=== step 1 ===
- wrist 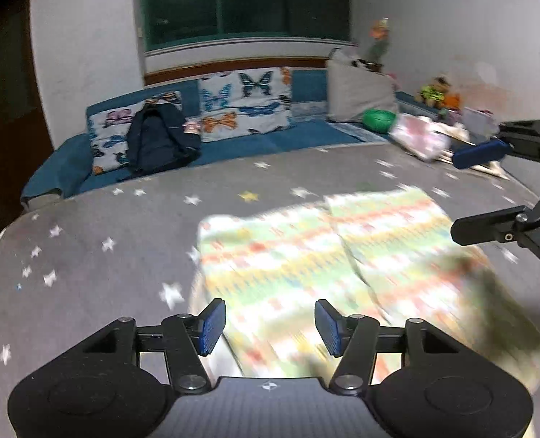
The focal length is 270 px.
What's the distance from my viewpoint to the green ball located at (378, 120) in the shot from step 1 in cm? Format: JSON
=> {"answer_cm": 157.3}
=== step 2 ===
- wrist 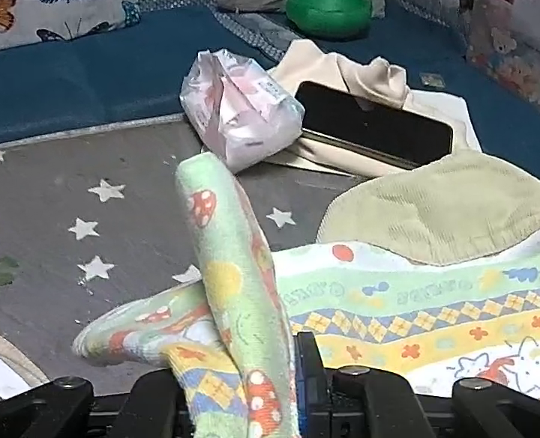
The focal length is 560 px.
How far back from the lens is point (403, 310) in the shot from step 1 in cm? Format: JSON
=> {"answer_cm": 22.0}
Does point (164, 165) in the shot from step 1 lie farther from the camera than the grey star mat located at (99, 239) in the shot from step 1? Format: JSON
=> {"answer": true}
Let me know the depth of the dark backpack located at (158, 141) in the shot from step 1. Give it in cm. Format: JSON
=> {"answer_cm": 119.1}
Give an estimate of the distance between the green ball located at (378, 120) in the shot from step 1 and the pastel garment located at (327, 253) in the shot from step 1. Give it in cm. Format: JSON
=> {"answer_cm": 159.2}
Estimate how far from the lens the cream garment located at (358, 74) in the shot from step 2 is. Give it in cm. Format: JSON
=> {"answer_cm": 56.0}
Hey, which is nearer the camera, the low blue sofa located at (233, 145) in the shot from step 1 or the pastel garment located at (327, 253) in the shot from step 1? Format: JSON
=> {"answer": "pastel garment"}
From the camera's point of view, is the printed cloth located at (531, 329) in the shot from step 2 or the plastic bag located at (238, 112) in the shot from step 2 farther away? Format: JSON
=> {"answer": "plastic bag"}
